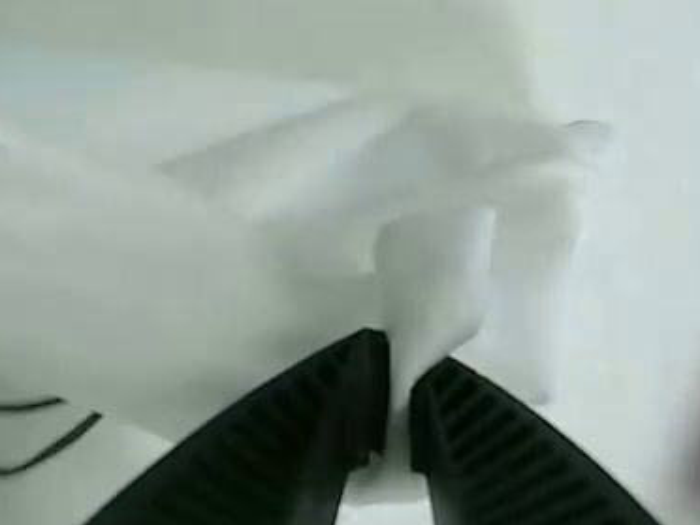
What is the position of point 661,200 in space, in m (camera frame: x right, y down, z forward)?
(0.083, -0.016, 0.218)

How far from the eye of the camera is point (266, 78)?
21.8 cm

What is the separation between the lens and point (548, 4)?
212mm

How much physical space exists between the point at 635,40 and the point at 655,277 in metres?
0.063

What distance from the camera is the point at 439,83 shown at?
21.7 centimetres

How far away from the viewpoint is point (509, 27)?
0.700ft

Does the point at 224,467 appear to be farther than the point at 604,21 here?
No

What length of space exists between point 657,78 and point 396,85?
0.223 feet

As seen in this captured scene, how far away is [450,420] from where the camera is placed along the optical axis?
0.321 feet

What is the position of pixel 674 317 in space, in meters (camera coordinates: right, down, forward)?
(0.088, 0.015, 0.224)

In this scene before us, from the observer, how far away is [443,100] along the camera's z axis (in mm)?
215

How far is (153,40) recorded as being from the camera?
0.221 m

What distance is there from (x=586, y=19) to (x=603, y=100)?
0.021 metres

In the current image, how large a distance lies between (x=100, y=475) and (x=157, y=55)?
0.375 ft

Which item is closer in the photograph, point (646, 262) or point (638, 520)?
point (638, 520)

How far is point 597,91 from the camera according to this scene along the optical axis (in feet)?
0.704

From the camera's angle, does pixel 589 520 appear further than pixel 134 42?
No

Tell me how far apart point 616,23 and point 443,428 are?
15.1cm

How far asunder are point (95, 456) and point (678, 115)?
18.1 cm

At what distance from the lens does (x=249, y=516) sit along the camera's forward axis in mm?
82

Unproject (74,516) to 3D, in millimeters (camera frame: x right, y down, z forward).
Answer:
(-75, 70, 245)
